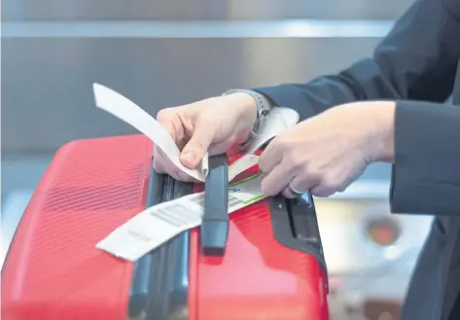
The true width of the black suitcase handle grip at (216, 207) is three centimetres.
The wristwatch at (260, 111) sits one hundred fifty-eight centimetres from the camera.
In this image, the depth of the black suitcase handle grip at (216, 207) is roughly one hundred thirty-eight centimetres.
